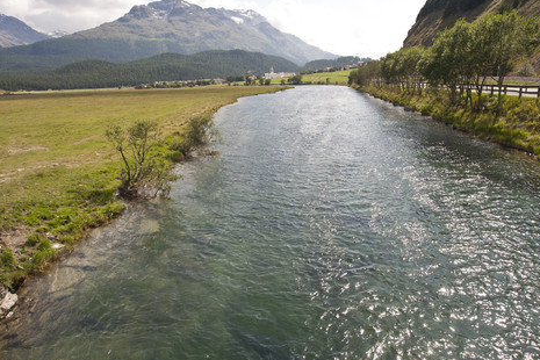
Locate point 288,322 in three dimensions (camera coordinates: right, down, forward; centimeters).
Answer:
(82, 589, 1320)

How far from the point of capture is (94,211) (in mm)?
23239

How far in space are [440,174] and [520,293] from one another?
17.2 meters

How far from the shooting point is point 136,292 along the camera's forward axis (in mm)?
15669

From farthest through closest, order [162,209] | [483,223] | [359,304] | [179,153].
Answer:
1. [179,153]
2. [162,209]
3. [483,223]
4. [359,304]

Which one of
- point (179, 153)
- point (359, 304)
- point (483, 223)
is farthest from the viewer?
point (179, 153)

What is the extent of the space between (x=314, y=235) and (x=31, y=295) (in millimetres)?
14593

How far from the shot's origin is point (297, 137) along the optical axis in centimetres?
4969

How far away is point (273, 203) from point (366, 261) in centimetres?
958

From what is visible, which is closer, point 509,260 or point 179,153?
point 509,260

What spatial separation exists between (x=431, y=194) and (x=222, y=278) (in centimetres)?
1814

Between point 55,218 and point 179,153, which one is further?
point 179,153

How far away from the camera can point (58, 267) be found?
1793 centimetres

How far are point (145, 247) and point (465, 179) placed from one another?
1051 inches

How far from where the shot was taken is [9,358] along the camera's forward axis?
40.6 feet

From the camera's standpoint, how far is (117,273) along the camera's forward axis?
17155mm

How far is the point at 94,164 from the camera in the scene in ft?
107

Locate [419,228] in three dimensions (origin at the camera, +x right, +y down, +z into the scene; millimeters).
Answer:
(9702, 3099, 19764)

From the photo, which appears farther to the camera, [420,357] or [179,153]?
[179,153]

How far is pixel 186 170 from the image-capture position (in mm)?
34609

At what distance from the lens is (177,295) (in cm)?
1527

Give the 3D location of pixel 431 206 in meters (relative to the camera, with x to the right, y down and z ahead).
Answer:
(12.07, 1.94, 22.73)

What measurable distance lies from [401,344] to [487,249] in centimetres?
925
